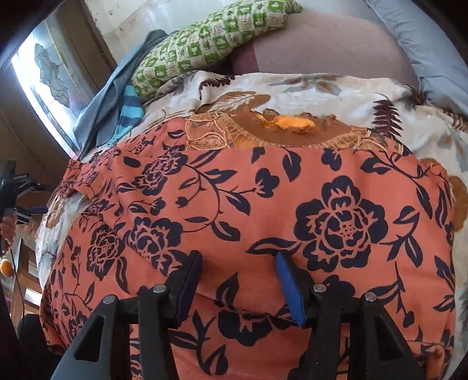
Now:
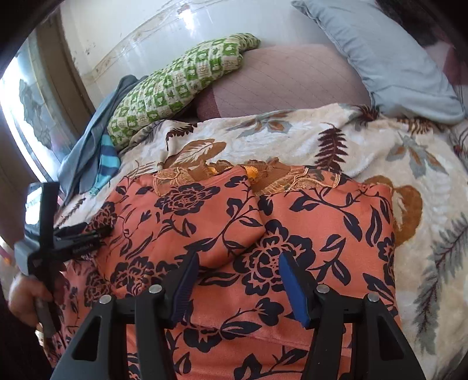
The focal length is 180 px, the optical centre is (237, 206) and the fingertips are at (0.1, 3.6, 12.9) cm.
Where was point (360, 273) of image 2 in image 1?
[432, 255]
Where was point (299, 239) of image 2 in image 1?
[371, 206]
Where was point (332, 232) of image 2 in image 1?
[406, 203]
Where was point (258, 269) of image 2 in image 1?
[326, 236]
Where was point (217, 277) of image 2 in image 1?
[271, 244]
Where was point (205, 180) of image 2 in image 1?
[252, 125]
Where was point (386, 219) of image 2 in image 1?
[449, 202]
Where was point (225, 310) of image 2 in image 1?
[280, 288]
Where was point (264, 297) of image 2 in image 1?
[331, 274]
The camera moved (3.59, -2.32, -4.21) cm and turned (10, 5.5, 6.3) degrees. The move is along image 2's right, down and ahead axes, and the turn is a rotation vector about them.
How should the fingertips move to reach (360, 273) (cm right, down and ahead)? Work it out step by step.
Same point in image 1: (432, 255)
Lens distortion: too large to triangulate
Depth ≈ 11.5 cm
Right of the camera ≈ 10.2 cm
Down from the camera ≈ 5.5 cm
From the fingertips = (right, down, depth) - fingertips = (10.2, 5.5, 11.5) - (0.1, 3.6, 12.9) = (10.1, 1.9, -1.4) cm
Between the fingers? no
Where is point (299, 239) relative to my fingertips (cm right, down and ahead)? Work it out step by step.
Same point in image 1: (371, 206)
Lens distortion: too large to triangulate
Depth ≈ 16.6 cm
Right of the camera ≈ 6.0 cm
Down from the camera ≈ 3.3 cm
From the fingertips = (right, down, depth) - fingertips = (6.0, 3.3, 16.6) - (0.1, 3.6, 12.9) = (5.9, -0.3, 3.7) cm
Between the fingers? no
